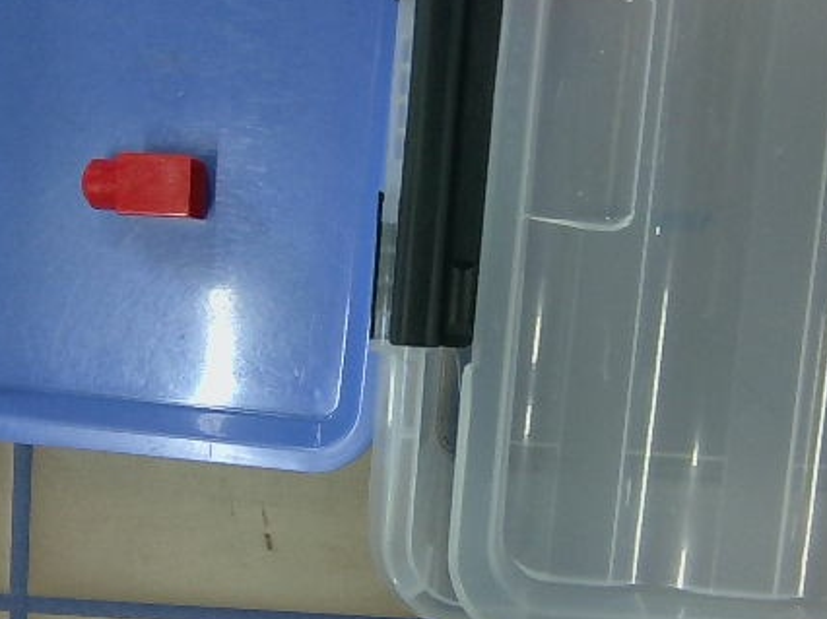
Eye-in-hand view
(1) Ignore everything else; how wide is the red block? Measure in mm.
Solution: 33 millimetres
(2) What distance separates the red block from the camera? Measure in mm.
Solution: 459 millimetres or so.
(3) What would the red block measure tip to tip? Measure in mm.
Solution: Best guess, 64 millimetres.
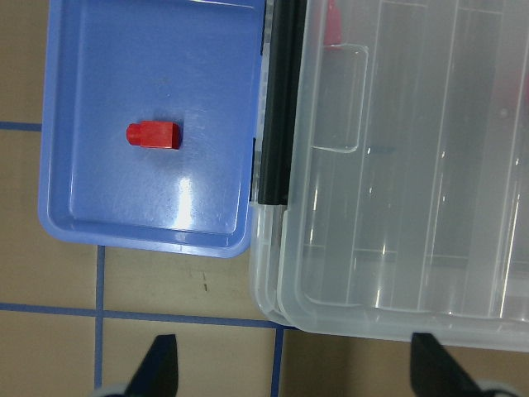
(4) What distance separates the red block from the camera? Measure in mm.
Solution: 457 millimetres or so.
